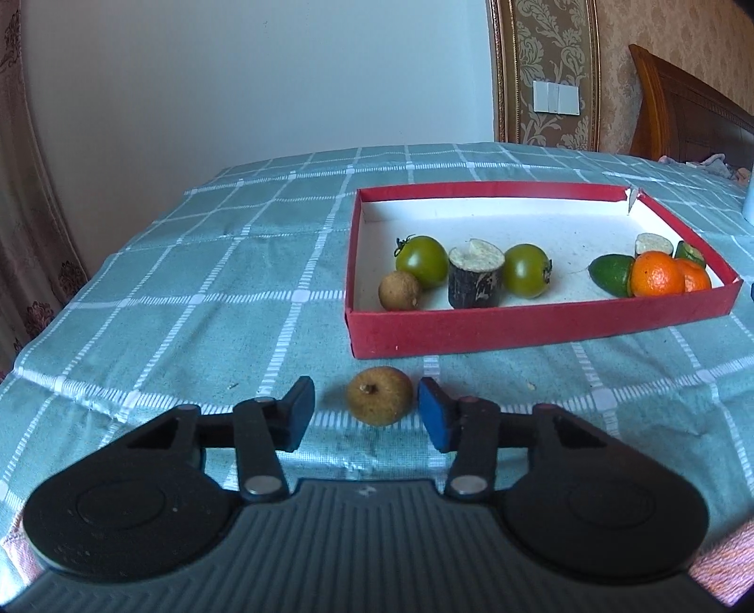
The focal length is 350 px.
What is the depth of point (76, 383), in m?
0.183
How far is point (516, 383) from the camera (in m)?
0.165
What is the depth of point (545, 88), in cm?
72.4
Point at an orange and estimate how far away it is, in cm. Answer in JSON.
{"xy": [655, 273], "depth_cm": 16.6}
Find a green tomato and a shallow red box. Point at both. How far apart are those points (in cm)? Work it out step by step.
Green tomato: pixel (420, 256), depth ≈ 21.8 cm
Shallow red box: pixel (579, 222), depth ≈ 30.1 cm
Gap in the image plane ≈ 18.8 cm
Depth gap = 30.1 − 21.8 = 8.3 cm
Distance = √(gap in the image plane² + depth gap²) = √(18.8² + 8.3²) = 20.6 cm
